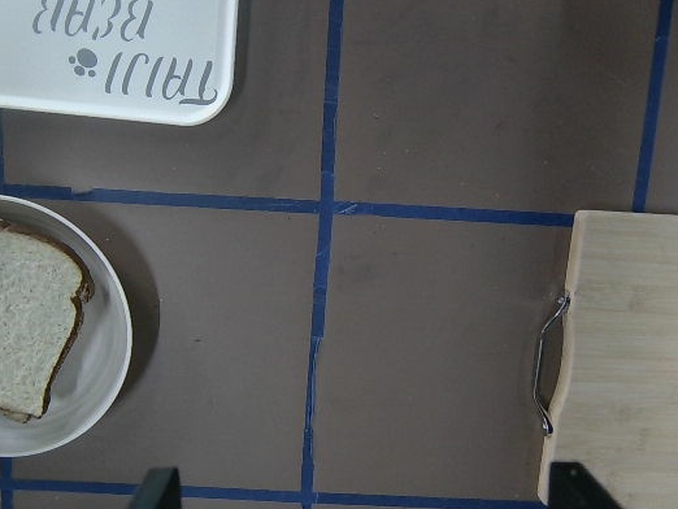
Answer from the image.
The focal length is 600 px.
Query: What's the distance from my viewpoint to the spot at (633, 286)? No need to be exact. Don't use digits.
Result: Forty-six centimetres.
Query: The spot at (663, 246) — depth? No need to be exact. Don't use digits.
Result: Forty-six centimetres.
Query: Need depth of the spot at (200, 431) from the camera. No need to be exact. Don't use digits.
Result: Forty-eight centimetres.
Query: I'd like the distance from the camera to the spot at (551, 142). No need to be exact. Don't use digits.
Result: Forty-six centimetres.
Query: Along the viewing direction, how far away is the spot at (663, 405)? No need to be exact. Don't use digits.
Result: Forty-eight centimetres.
